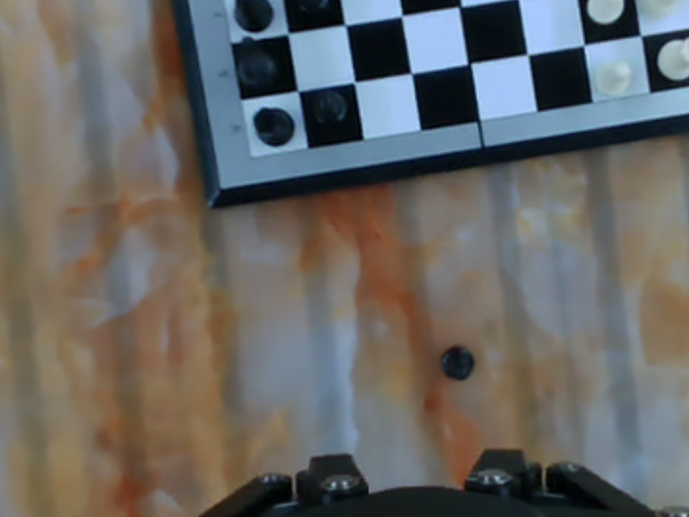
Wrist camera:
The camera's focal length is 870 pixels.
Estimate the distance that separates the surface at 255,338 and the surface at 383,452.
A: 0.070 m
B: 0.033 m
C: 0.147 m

A

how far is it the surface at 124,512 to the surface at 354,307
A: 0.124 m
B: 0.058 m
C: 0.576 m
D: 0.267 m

A

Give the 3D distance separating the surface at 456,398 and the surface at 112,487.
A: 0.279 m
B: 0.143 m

B

